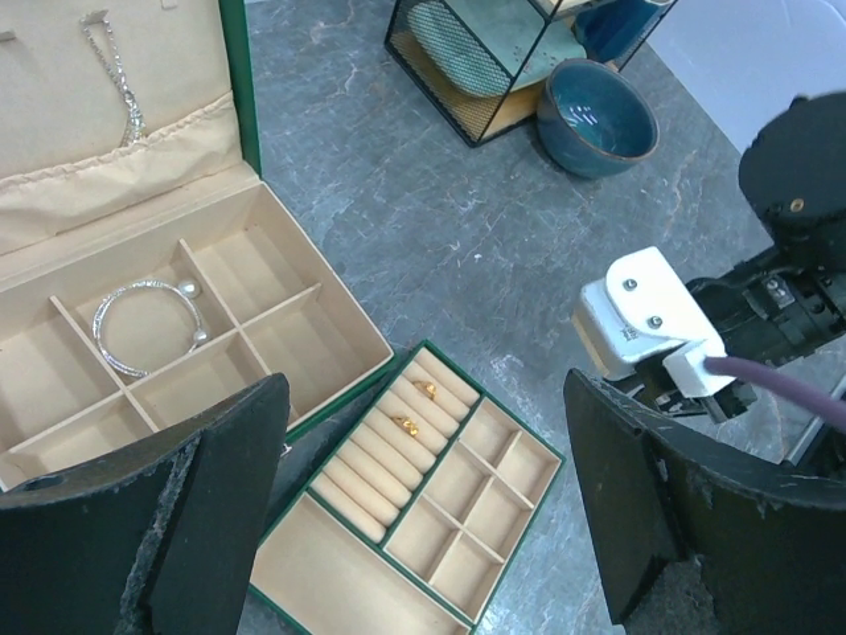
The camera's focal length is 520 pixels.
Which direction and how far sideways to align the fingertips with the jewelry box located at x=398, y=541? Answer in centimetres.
2.1 to the left
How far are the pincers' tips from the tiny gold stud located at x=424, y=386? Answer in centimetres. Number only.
26.0
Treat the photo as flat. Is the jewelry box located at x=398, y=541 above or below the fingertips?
below
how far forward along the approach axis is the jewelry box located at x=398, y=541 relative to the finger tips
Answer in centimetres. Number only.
3.3
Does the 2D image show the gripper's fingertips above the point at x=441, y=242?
no
